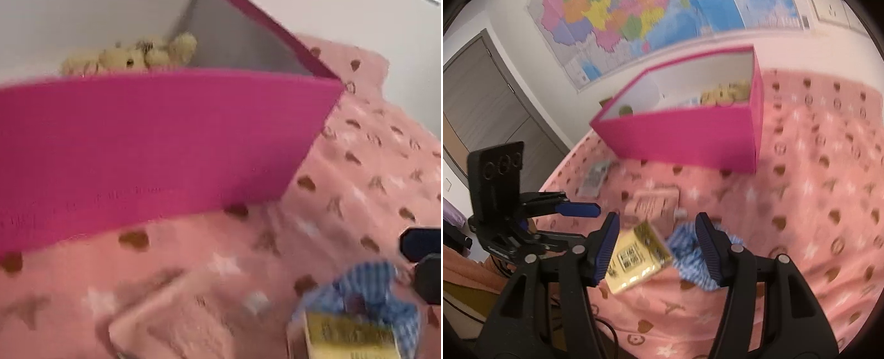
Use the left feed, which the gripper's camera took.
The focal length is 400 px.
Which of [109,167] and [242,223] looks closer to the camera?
[109,167]

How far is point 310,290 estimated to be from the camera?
22.6 centimetres

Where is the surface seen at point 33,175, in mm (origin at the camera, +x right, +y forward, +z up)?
(-89, 174, 7)

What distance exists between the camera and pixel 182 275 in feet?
0.691

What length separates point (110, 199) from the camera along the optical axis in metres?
0.211

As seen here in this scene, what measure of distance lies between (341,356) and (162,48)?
30.0 centimetres

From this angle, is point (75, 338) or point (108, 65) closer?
point (75, 338)

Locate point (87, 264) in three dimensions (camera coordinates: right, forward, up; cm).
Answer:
(-7.5, 20.8, -4.2)

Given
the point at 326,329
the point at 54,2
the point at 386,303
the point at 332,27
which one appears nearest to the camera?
the point at 326,329

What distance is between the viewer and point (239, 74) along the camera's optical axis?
19.5cm

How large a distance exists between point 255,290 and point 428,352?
11.5cm

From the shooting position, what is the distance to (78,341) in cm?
17.1

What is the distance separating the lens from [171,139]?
0.669ft

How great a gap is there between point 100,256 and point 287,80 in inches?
5.46

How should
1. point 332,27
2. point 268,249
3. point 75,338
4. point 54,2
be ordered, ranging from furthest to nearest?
point 332,27 > point 54,2 > point 268,249 > point 75,338

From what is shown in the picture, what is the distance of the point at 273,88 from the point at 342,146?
0.631 feet

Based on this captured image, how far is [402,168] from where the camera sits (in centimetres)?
38.3

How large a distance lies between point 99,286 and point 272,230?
4.73 inches

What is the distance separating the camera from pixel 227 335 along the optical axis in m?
0.180

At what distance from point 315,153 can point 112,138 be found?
216mm

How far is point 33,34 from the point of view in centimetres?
33.2

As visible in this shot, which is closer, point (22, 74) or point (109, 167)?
point (109, 167)

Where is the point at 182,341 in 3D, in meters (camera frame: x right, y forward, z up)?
(-0.019, 0.166, -0.070)
